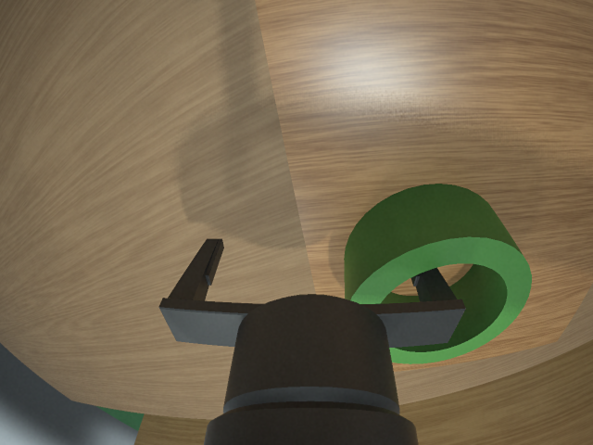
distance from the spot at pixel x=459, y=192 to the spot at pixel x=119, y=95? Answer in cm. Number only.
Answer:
19.4
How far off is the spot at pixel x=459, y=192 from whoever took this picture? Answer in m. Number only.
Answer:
0.150
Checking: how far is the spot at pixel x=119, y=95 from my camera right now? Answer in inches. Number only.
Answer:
5.7
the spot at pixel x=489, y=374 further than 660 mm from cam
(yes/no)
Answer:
No
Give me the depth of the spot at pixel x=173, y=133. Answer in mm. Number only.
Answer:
157
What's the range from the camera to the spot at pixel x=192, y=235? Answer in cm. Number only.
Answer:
19.7
